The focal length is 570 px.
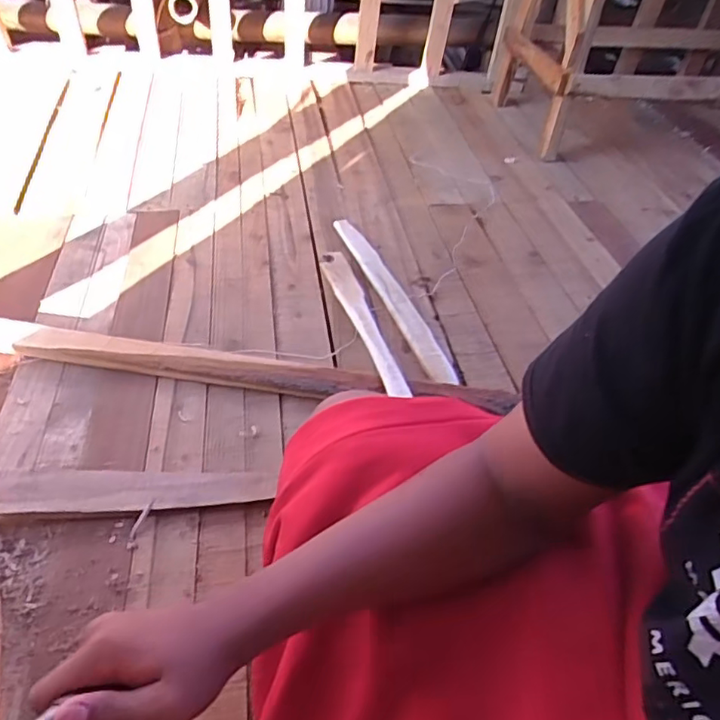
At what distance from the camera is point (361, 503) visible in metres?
0.51

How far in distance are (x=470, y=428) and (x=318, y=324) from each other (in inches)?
17.11

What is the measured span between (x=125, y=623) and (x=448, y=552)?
231mm

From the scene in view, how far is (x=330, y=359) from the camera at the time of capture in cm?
87.5

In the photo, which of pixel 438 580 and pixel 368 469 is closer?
pixel 438 580

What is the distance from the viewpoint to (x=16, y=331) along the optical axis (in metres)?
0.83

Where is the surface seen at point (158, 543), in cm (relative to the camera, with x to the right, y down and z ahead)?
(-22.7, 20.7, 64.1)

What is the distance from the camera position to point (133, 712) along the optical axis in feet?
1.09

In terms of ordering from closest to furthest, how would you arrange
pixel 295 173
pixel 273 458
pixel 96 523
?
pixel 96 523, pixel 273 458, pixel 295 173

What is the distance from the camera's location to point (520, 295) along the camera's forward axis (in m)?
1.04

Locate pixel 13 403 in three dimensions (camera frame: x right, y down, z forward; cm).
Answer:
(-47.8, 6.0, 78.4)

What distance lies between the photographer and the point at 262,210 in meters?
1.17

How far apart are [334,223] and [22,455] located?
2.261 feet

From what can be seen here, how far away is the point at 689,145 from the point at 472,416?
4.748 ft

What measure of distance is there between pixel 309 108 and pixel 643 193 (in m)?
0.91

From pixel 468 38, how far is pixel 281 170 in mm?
1118

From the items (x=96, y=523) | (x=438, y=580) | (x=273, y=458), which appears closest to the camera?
(x=438, y=580)

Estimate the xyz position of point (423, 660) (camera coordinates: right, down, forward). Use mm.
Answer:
(48, 229, 434)

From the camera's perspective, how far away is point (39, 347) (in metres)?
0.82

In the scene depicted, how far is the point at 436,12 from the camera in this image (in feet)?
4.90

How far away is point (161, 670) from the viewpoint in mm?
344

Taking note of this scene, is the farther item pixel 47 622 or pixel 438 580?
pixel 47 622

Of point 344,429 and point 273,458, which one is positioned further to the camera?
point 273,458
